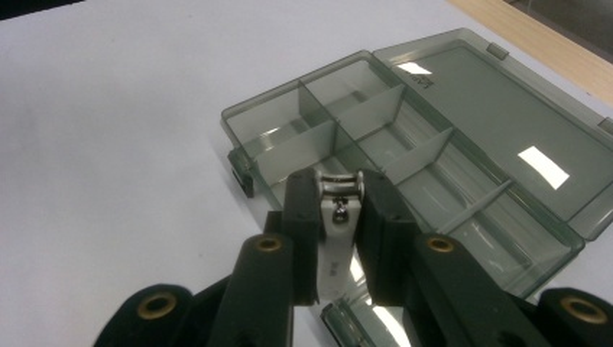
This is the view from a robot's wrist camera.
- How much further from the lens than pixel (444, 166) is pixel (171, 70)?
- 6.3 centimeters
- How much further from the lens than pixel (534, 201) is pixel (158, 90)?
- 10.4 centimeters
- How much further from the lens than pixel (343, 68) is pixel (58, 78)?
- 4.1 centimeters
